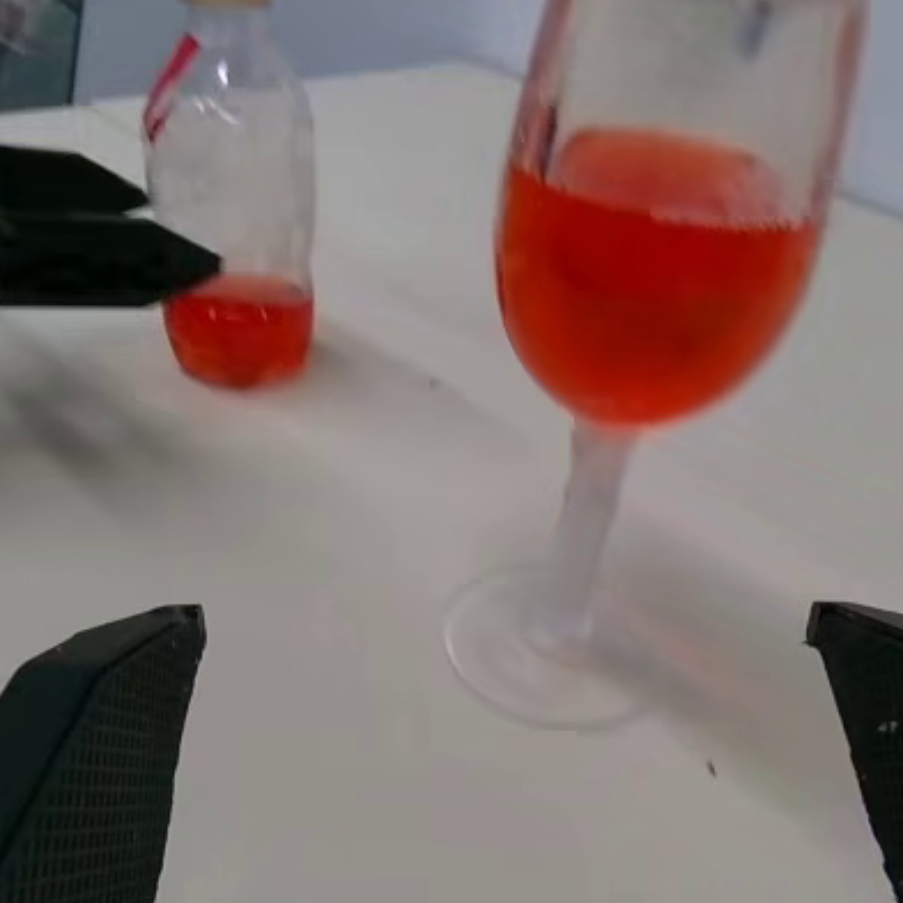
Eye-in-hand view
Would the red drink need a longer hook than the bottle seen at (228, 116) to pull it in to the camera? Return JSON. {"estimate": "no"}
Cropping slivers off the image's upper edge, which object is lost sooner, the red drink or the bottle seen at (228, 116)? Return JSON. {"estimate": "the bottle"}
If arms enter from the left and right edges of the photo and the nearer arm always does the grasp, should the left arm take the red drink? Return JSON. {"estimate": "no"}
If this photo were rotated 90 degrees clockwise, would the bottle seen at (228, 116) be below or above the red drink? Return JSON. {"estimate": "above"}
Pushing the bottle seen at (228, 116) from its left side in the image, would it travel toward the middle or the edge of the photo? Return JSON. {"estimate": "the middle"}
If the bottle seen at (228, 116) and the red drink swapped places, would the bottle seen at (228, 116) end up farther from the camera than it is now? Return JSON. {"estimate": "no"}
